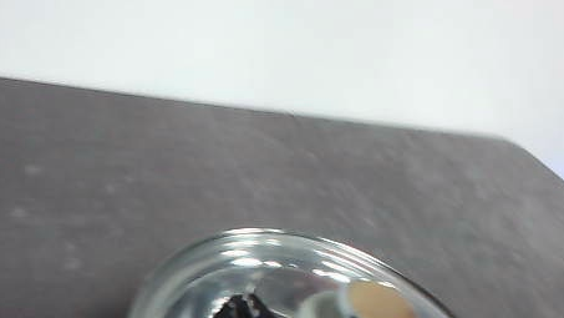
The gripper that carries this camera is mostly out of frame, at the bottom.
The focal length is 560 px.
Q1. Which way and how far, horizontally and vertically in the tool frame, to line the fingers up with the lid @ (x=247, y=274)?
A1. right: 2mm, then down: 107mm

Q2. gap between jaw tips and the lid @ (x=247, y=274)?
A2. roughly 243mm

